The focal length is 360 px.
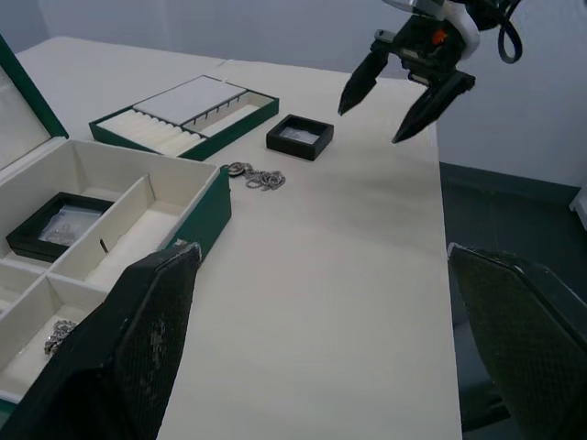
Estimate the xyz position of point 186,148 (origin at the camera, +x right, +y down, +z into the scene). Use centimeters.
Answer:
(-12.6, -8.5, 42.5)

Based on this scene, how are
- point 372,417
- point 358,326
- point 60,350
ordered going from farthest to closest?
point 358,326, point 372,417, point 60,350

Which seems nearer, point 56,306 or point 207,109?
point 56,306

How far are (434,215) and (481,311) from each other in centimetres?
30.8

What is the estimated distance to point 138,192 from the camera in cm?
34.2

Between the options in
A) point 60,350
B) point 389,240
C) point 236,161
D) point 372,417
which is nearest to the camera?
point 60,350

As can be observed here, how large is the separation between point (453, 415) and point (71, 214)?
35.9 centimetres

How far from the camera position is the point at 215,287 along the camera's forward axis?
30.2 centimetres

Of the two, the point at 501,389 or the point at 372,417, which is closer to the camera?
the point at 501,389

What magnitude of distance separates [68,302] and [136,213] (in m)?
0.104

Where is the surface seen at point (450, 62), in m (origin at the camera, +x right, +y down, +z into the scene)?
(0.135, -0.135, 0.305)

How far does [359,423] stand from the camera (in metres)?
0.228

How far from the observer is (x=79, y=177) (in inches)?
14.52

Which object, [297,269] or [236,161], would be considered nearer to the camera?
[297,269]

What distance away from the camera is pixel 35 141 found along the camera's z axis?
13.40 inches

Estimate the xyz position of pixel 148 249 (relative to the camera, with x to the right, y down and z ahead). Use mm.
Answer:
(-132, 27, 329)

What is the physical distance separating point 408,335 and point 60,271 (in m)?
0.266

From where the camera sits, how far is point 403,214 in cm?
37.5

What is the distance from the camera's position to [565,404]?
0.061 m

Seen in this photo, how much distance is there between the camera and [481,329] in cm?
8.6

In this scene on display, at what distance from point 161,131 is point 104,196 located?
0.120 meters

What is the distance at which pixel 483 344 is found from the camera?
0.084 m

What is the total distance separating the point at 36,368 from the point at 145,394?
0.249 meters
